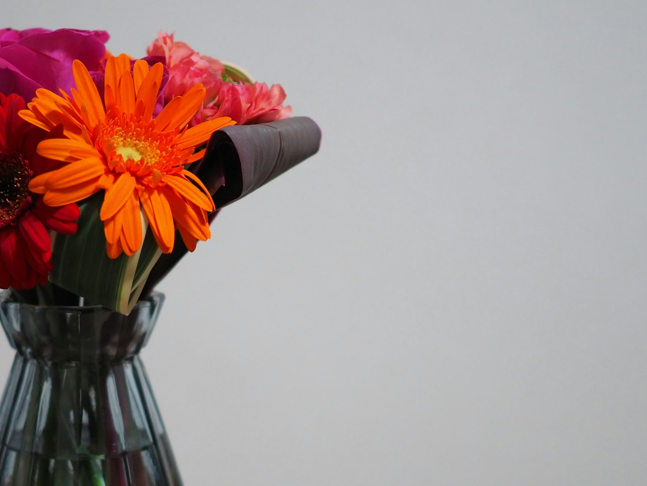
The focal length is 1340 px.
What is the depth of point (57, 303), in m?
0.666
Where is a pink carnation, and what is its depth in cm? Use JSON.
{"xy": [215, 87], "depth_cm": 63.0}
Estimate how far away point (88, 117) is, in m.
0.582
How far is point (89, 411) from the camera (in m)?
0.673
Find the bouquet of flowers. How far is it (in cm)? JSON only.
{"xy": [86, 162], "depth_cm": 57.2}
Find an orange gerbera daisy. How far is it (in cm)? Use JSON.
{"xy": [127, 154], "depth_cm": 58.8}
